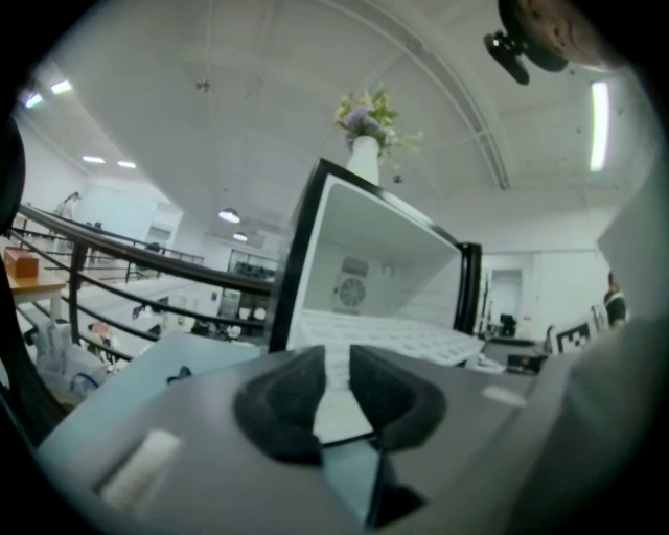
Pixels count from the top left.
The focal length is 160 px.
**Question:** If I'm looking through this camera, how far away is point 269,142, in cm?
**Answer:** 223.6

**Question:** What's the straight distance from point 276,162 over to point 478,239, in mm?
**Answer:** 4238

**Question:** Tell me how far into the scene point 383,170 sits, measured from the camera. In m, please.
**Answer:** 2.540

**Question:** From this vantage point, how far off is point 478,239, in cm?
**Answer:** 240.2

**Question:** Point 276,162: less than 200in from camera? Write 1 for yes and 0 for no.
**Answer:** 1

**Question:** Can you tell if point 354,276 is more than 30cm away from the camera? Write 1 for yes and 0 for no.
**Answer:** 1

